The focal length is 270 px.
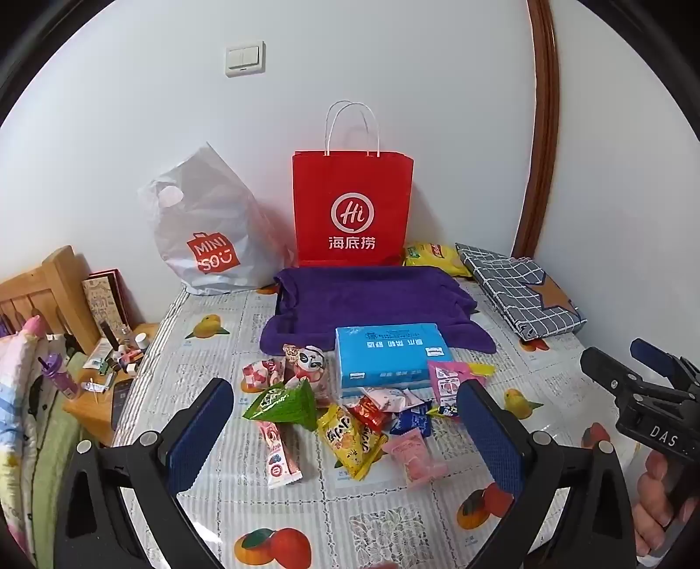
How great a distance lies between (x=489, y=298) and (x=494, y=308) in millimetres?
32

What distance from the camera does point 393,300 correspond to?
1.757ft

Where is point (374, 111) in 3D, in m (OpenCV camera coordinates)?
(0.067, -0.434, 0.493)

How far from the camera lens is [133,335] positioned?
0.59 meters

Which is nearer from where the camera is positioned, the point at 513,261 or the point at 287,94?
the point at 287,94

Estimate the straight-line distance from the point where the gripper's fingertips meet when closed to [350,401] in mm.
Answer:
240

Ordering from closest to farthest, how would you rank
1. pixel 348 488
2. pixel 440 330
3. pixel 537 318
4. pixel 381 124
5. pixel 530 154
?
pixel 348 488, pixel 440 330, pixel 537 318, pixel 381 124, pixel 530 154

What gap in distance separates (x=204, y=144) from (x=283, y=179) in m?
0.22

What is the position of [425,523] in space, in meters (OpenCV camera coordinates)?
(0.087, 0.238, 0.209)

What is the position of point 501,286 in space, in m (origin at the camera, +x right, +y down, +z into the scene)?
(0.347, -0.039, 0.527)

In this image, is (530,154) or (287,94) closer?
(287,94)

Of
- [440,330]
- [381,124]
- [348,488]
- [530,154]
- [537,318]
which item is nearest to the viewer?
[348,488]

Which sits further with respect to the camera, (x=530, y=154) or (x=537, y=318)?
(x=530, y=154)

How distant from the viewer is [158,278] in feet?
2.11

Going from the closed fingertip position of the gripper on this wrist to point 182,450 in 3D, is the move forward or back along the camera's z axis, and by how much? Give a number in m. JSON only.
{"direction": "back", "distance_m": 0.068}

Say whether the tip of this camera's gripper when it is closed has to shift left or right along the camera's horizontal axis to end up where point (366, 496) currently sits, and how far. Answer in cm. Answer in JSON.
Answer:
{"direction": "right", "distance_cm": 2.3}

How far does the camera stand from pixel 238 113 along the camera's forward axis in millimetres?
449

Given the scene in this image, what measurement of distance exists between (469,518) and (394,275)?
18.99 inches

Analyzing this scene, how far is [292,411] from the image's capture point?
0.28 metres

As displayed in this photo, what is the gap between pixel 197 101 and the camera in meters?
0.41

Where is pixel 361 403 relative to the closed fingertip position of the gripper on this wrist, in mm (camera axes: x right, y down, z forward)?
(19, 84, 176)

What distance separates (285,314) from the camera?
45.8 centimetres

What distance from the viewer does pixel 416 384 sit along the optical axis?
35.5cm

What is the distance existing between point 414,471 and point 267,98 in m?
0.70

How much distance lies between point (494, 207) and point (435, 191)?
0.674 ft

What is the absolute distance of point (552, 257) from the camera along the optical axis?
60.8cm

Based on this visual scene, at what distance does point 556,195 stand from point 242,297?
0.88 m
